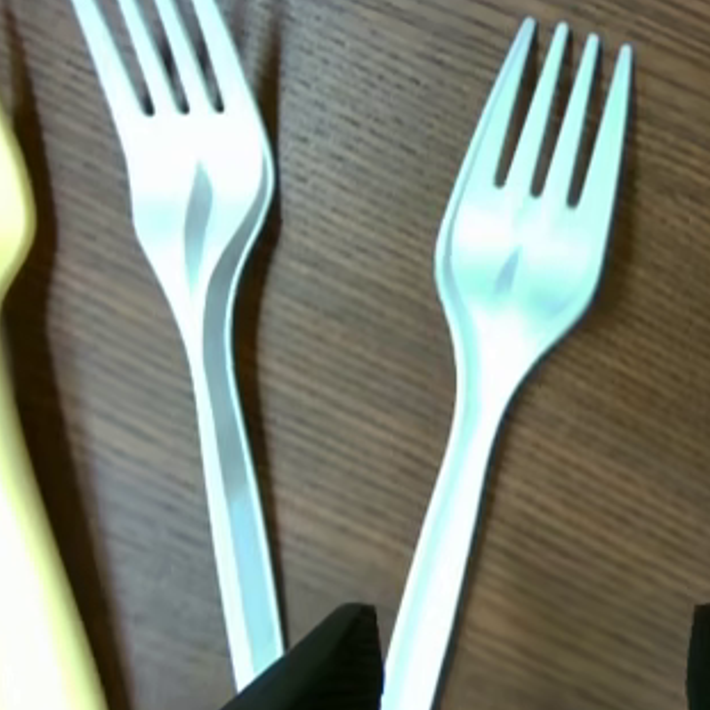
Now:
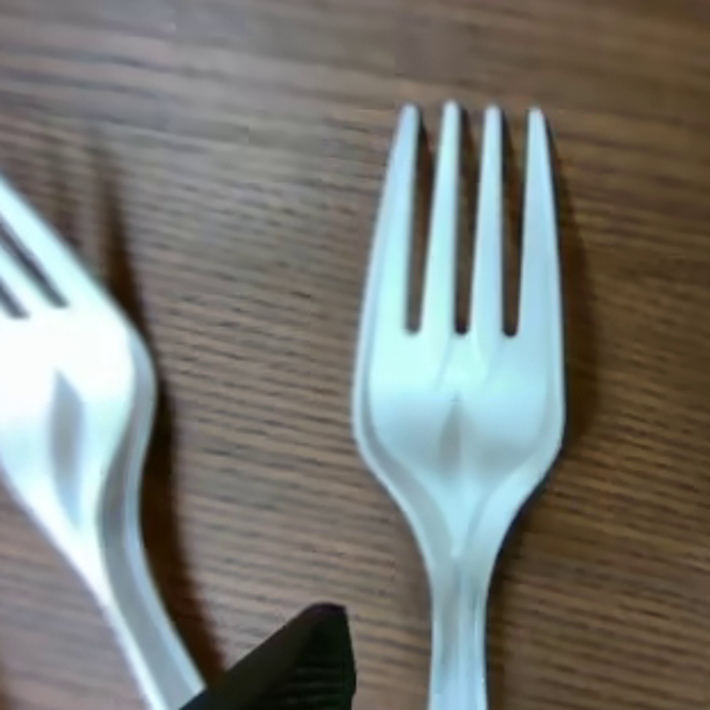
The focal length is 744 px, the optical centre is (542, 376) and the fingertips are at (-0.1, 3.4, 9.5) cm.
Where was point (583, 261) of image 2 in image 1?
[636, 174]
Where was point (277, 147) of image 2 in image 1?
[416, 26]
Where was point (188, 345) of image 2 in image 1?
[306, 169]
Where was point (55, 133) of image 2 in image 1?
out of view
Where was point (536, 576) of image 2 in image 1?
[538, 424]
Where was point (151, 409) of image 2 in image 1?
[264, 217]
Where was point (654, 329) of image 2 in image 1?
[678, 241]
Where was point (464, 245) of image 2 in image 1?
[549, 140]
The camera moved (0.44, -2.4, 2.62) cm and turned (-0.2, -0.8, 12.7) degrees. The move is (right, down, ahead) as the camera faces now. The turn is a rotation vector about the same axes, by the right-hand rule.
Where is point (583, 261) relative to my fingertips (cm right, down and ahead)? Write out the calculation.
Match in image 1: (636, 174)
Lens distortion: small
Without the rotation = (636, 174) rotated by (0.2, 0.8, -12.7) degrees = (599, 154)
Shift in y = 154 - 261 = -107 px
Pixels from centre = 154 - 376 = -222 px
Depth = (focal length * move down - pixels from centre * move ahead) / shift = (744 * (-2.4) - (-222) * 2.62) / (-107) = (-1785.6 - (-581.64)) / (-107) = -1203.96 / (-107) = 11.3 cm
Right of the camera = (x - centre x) * depth / focal length = (583 - 542) * 11.3 / 744 = 0.6 cm
Down from the camera = (y - centre y) * depth / focal length = (261 - 376) * 11.3 / 744 = -1.7 cm
From the fingertips = (right, down, depth) - fingertips = (0.6, -1.7, 11.3) - (-0.1, 3.4, 9.5) = (0.7, -5.1, 1.8) cm
Would closing now pinch that exact spot? no
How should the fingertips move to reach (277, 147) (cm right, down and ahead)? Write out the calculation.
Match in image 1: (416, 26)
Lens distortion: small
Without the rotation = (416, 26) rotated by (0.2, 0.8, -12.7) degrees = (352, 59)
Shift in y = 59 - 147 = -88 px
Pixels from centre = 59 - 376 = -317 px
Depth = (focal length * move down - pixels from centre * move ahead) / shift = (744 * (-2.4) - (-317) * 2.62) / (-88) = (-1785.6 - (-830.54)) / (-88) = -955.06 / (-88) = 10.9 cm
Right of the camera = (x - centre x) * depth / focal length = (277 - 542) * 10.9 / 744 = -3.9 cm
Down from the camera = (y - centre y) * depth / focal length = (147 - 376) * 10.9 / 744 = -3.4 cm
From the fingertips = (right, down, depth) - fingertips = (-3.9, -3.4, 10.9) - (-0.1, 3.4, 9.5) = (-3.8, -6.8, 1.4) cm
Would closing now pinch that exact spot? no
